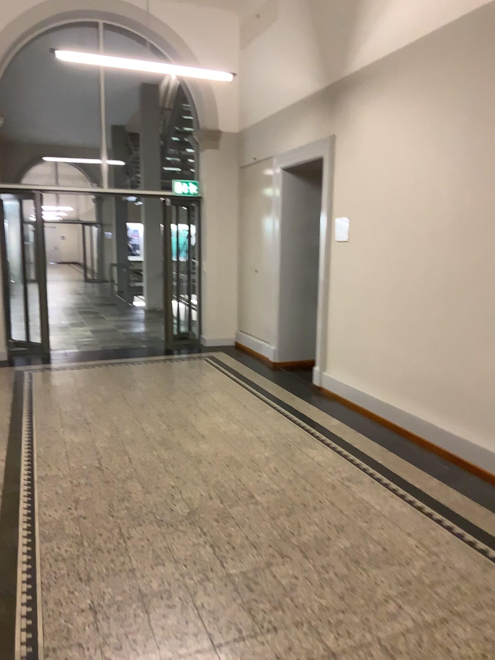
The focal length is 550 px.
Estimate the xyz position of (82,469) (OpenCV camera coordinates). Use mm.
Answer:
(-1095, 978, 3660)

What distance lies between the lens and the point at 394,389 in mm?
4535

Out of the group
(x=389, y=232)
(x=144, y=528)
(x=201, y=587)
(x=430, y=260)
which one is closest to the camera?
(x=201, y=587)

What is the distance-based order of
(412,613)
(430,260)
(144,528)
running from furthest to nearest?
1. (430,260)
2. (144,528)
3. (412,613)

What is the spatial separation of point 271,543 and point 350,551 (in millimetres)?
400

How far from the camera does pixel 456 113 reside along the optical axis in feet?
12.3

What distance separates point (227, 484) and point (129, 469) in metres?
0.70

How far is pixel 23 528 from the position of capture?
9.49ft

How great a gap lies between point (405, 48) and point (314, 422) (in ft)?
10.1

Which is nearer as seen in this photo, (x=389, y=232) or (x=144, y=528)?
(x=144, y=528)

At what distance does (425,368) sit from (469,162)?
4.94ft

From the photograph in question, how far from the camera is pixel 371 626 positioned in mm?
2193

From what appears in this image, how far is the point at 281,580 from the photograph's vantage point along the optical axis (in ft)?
8.17

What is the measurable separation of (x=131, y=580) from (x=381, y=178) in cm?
357

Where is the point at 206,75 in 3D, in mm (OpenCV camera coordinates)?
(-356, -2195, 4852)

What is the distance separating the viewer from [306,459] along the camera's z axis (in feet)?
12.8

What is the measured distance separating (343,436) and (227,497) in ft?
4.57

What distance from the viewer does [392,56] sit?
4379 mm

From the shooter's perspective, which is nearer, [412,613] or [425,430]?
[412,613]

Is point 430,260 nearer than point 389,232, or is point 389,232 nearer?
point 430,260

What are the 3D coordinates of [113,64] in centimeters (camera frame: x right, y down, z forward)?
(-108, -209, 444)

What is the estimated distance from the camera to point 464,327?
3738 mm

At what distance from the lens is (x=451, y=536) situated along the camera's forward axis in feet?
9.48
